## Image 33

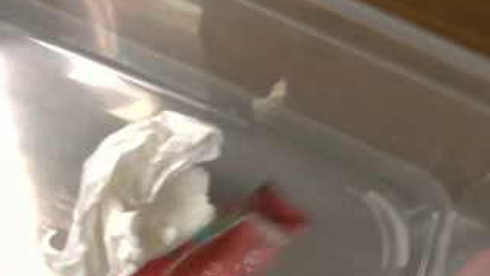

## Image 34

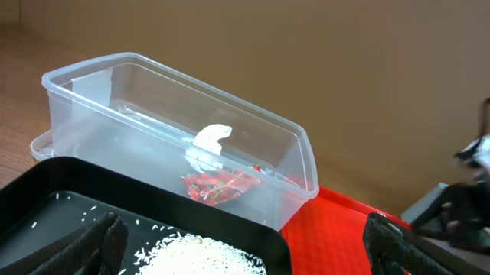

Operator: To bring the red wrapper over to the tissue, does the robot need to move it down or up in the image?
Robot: Up.
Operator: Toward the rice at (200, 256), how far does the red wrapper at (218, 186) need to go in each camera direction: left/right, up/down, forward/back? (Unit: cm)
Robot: 1.9 centimetres left, 7.4 centimetres down and 1.0 centimetres back.
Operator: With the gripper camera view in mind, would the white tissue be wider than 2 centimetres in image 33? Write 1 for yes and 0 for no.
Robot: 1
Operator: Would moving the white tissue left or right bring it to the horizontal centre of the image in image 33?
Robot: Right.
